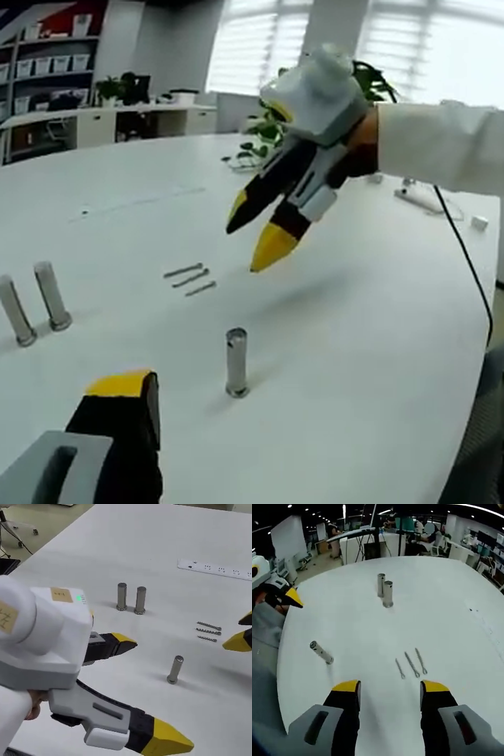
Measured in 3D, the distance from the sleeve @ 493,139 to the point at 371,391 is 10.0 inches.
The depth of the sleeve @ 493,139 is 7.5 inches.
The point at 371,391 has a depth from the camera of 8.8 inches.
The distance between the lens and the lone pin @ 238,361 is 7.9 inches.
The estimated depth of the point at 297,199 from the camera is 10.2 inches.
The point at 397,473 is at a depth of 6.1 inches.
